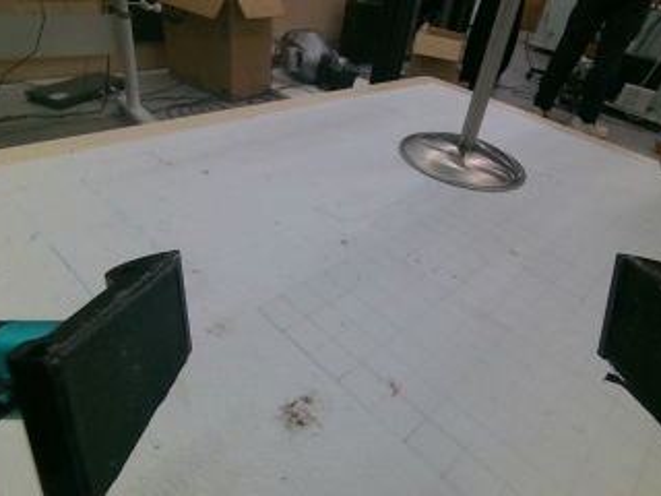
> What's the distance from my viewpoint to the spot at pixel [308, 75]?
243.2 centimeters
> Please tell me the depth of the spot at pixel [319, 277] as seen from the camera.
31.6 centimeters
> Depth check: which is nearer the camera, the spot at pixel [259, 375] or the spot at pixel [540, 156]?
the spot at pixel [259, 375]
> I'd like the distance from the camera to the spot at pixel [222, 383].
23.4 centimeters
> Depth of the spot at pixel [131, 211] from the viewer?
35.3 centimeters
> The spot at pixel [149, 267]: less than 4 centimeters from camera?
nope
